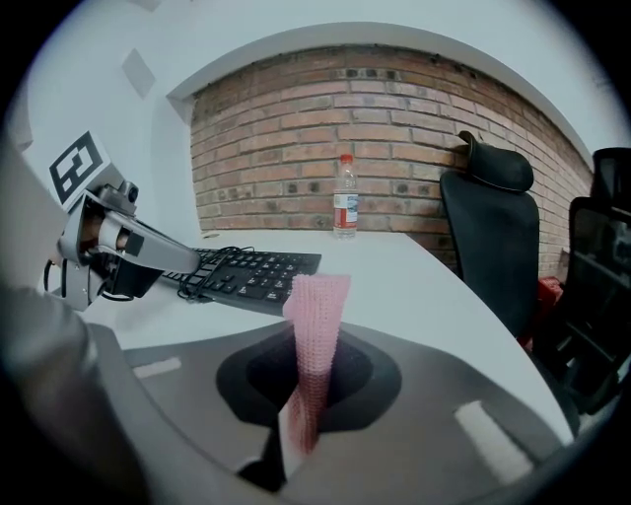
By my estimate, the keyboard at (251,271) is 20.3 cm from the camera.
The camera sees the cloth at (317,307) at a depth of 7.2 cm.
Between the spot at (282,148) and the cloth at (317,307), the distance is 54.7 cm.
Of the spot at (246,231) and the spot at (330,315), the one farther from the camera is the spot at (246,231).
Between the spot at (350,148) and the spot at (264,174), the lens is nearest to the spot at (350,148).
The depth of the spot at (282,148) exceeds that of the spot at (336,286) by 38.3 cm.
The estimated depth of the spot at (346,285) from the camera is 8.0 cm.
